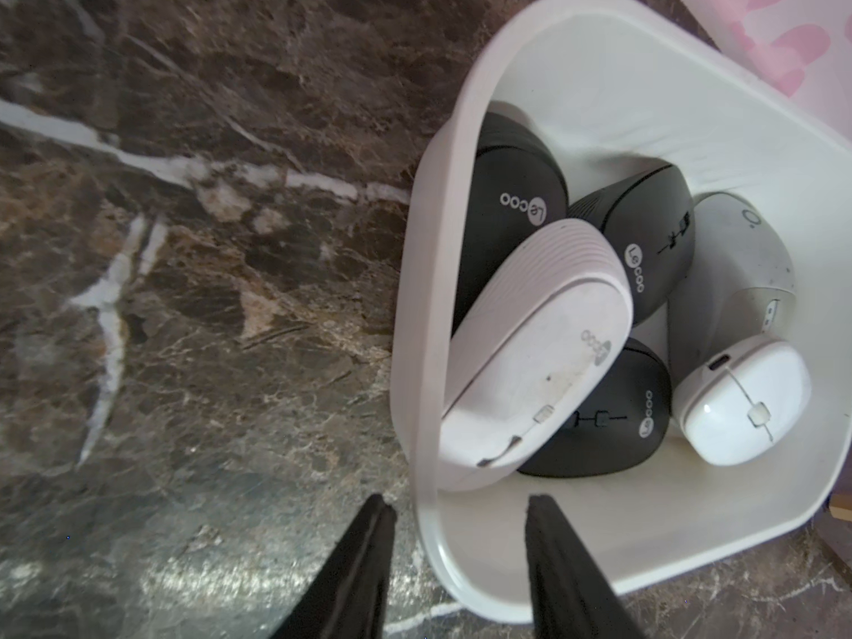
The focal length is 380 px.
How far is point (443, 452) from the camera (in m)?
0.119
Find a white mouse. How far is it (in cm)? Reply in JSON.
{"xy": [741, 398], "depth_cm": 15.4}
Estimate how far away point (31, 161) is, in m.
0.100
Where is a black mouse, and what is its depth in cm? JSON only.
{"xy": [609, 435], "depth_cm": 16.7}
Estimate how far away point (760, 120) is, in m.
0.142
